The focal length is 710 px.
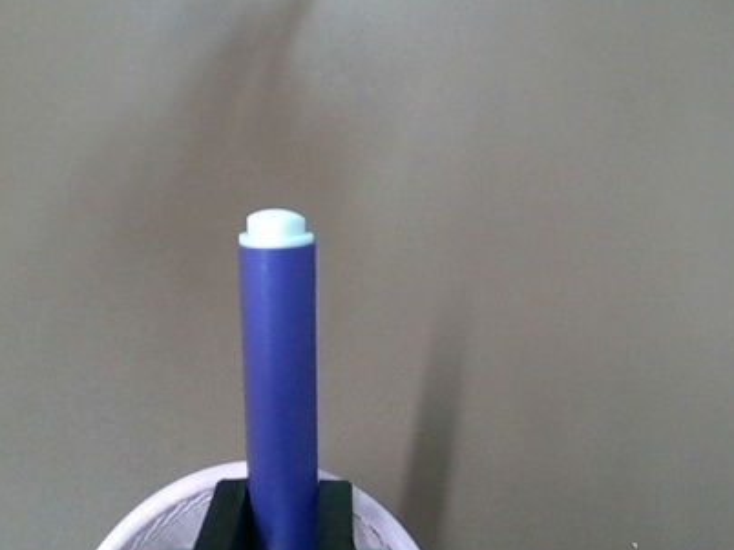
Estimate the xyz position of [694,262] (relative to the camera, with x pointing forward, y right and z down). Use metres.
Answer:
(0.337, 0.152, -0.006)

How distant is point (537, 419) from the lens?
11.52 inches

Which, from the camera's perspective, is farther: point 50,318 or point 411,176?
point 411,176

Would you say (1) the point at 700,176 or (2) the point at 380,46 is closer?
(1) the point at 700,176

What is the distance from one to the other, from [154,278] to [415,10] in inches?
8.89

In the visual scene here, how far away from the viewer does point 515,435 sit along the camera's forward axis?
0.946 feet

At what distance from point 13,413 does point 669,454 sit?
0.264 meters

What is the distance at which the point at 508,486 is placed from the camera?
0.278 m

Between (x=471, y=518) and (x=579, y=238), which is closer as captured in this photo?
(x=471, y=518)

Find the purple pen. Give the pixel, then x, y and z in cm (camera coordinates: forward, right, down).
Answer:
[278,377], at (13.6, -1.7, 2.0)

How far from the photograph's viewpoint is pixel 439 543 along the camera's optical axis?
0.871 feet

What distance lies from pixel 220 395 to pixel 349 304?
0.069 metres

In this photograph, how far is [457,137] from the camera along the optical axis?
36.7 cm

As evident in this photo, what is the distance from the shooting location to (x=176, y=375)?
0.292 m

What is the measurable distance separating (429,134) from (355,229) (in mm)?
72

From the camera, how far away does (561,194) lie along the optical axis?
352mm

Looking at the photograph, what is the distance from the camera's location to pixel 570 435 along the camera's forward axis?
0.290 meters

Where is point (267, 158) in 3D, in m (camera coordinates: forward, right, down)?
(0.354, -0.050, -0.059)
